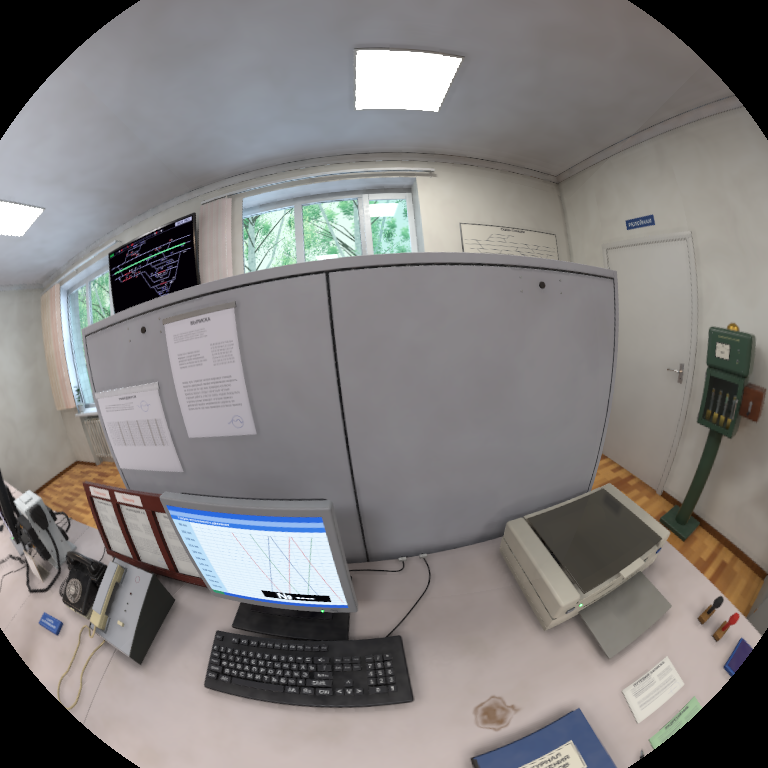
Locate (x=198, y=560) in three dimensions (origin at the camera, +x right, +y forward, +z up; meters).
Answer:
(-0.399, 0.407, -0.379)

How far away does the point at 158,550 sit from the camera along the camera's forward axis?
508 mm

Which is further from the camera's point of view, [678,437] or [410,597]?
[678,437]

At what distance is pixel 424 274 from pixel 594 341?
51.1cm

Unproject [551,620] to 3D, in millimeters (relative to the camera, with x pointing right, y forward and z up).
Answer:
(356, 348, -502)

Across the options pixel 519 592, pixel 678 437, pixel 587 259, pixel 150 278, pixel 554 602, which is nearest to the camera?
pixel 554 602

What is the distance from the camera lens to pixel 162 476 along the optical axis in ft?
1.897

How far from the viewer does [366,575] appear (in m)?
0.624

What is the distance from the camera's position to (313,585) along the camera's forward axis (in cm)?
41.7

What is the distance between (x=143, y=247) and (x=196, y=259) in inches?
28.12

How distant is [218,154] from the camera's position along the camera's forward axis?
1337mm

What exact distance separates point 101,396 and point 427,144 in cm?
269.7

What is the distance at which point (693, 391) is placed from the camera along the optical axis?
1049 millimetres

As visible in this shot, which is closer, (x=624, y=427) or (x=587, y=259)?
(x=624, y=427)

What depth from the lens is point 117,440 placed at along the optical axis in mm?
536

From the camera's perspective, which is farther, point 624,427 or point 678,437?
point 624,427

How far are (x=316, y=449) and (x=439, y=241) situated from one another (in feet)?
7.139

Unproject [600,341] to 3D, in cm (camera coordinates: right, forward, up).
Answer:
(60.4, 59.3, 11.9)

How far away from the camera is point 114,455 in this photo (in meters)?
0.548

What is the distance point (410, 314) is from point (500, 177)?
8.648 ft

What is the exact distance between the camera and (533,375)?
0.596 m

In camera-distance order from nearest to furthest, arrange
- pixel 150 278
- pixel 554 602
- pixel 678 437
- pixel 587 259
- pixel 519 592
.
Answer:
pixel 554 602
pixel 519 592
pixel 678 437
pixel 150 278
pixel 587 259

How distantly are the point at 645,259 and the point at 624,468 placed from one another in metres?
1.863
